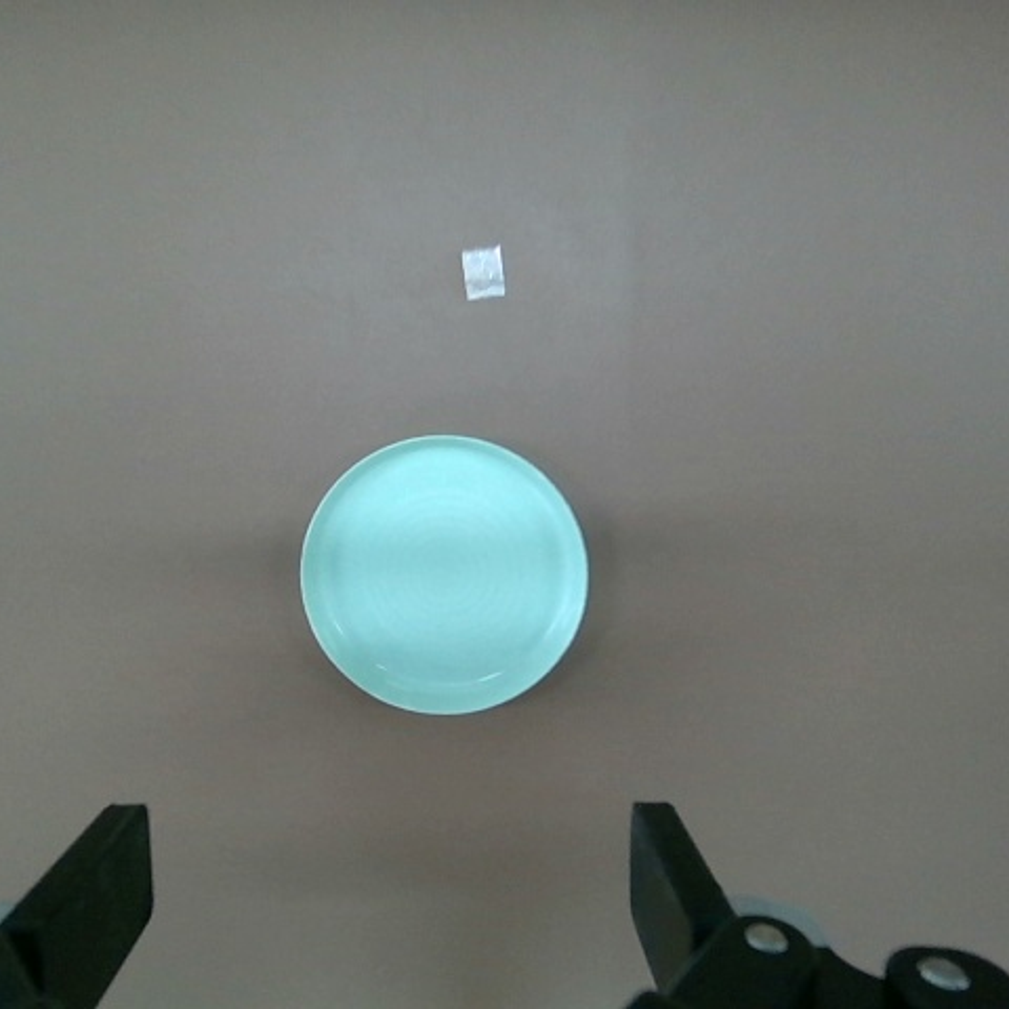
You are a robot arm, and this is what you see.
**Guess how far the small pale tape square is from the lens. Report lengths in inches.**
19.9 inches

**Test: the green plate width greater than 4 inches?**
yes

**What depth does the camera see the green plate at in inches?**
21.2 inches

